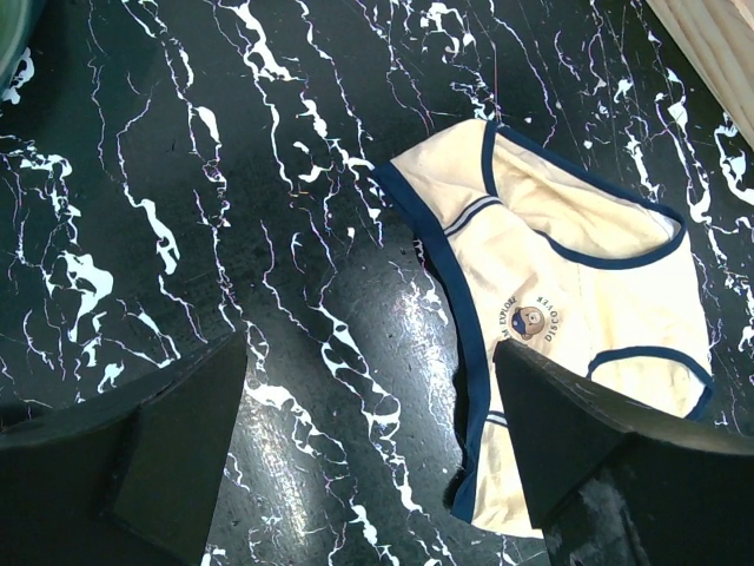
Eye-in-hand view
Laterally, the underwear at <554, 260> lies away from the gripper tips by 11.9 cm to the right.
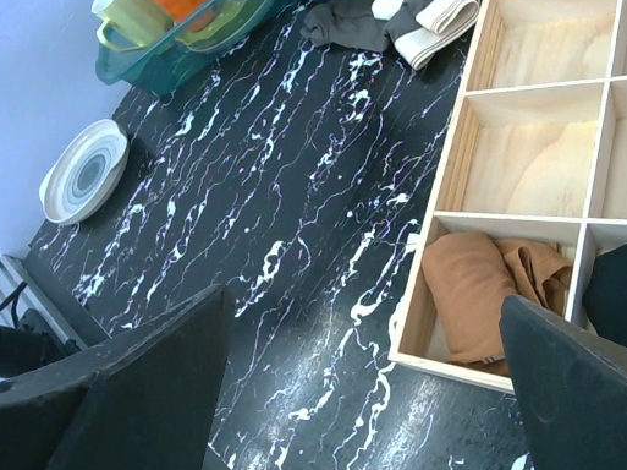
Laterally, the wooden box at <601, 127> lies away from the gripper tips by 16.1 cm to the right.
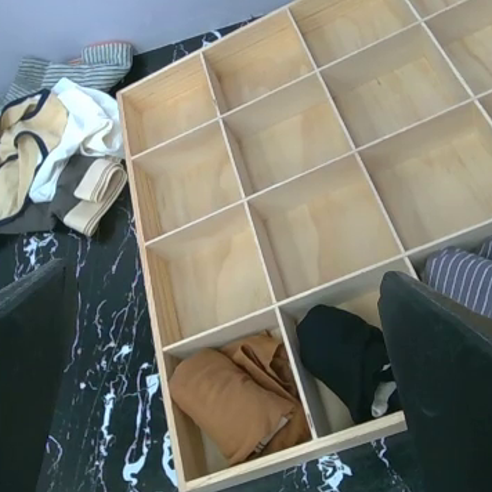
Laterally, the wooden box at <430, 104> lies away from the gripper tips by 20.0 cm to the right.
